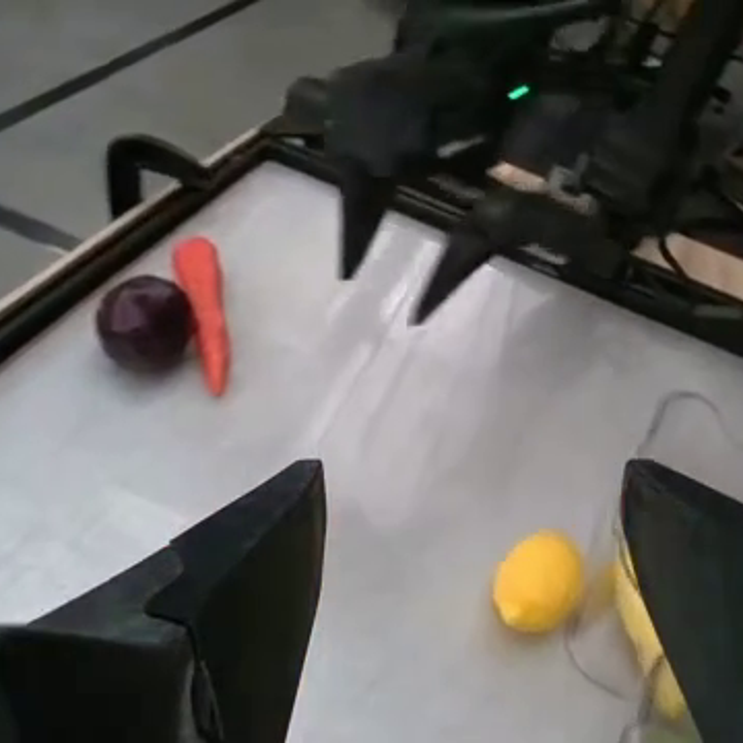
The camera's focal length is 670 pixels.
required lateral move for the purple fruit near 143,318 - Left
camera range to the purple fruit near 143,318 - 0.452 metres
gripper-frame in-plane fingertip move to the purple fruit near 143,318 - 0.194 metres to the left, 0.061 metres down
